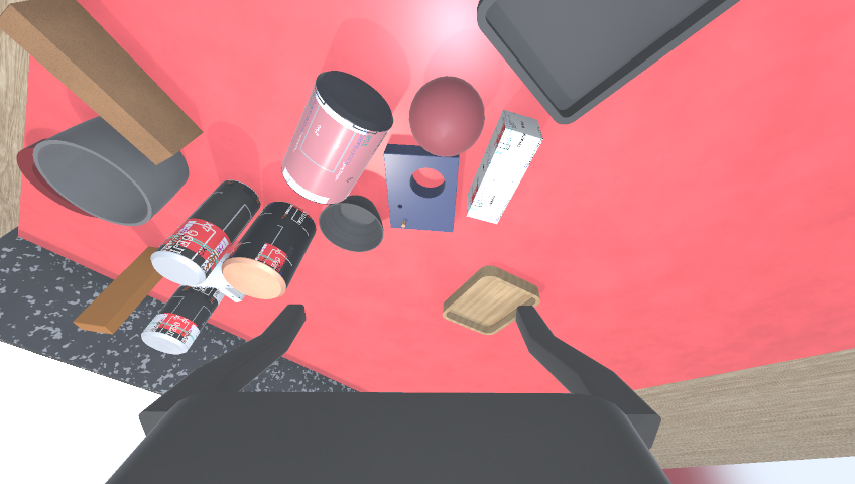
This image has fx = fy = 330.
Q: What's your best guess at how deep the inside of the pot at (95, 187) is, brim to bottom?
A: 0.070m
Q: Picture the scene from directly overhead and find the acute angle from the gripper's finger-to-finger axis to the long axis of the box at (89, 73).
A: 64 degrees
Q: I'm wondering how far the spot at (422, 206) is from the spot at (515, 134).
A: 0.138m
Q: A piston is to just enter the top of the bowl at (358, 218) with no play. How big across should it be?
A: 0.078m
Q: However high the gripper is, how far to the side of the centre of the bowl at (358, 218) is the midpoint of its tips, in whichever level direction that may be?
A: 0.175m
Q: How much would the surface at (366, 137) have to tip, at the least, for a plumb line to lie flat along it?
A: 53 degrees
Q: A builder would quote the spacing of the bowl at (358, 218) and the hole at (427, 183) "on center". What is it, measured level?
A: 0.111m
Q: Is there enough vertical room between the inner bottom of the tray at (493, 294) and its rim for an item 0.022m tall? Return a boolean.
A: False
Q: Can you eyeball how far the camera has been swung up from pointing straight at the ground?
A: 45 degrees
